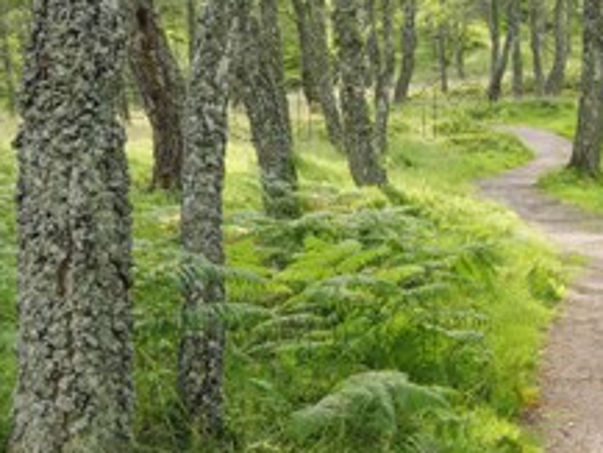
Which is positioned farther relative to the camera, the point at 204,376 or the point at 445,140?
the point at 445,140

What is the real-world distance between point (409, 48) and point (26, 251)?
1399 inches

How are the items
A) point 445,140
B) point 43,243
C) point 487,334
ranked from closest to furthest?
point 43,243 → point 487,334 → point 445,140

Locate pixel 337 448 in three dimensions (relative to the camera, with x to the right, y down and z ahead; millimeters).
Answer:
(235, 1373, 6149)

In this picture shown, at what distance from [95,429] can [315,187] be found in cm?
730

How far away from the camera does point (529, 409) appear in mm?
7845

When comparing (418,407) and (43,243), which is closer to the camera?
(43,243)

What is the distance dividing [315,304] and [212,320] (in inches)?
54.6

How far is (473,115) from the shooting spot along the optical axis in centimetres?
3891

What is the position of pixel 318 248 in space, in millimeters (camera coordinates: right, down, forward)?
(154, 184, 8311)

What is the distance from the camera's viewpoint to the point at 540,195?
19.4 meters

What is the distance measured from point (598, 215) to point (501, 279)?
23.2 ft

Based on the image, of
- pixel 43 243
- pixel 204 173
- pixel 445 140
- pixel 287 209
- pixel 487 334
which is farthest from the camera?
pixel 445 140

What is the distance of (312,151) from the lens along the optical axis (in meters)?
22.0

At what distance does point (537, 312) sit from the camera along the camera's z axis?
10158 millimetres

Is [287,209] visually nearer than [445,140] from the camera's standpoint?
Yes

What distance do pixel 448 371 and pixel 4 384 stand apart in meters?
3.36

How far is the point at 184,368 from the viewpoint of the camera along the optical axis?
6.17 m

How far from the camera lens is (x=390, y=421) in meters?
6.15

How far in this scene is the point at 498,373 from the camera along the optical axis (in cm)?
797

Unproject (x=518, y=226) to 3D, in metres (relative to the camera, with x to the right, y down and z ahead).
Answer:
(3.22, 0.00, 14.37)

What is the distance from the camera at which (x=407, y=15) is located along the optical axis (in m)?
38.2

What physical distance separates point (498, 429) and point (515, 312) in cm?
302
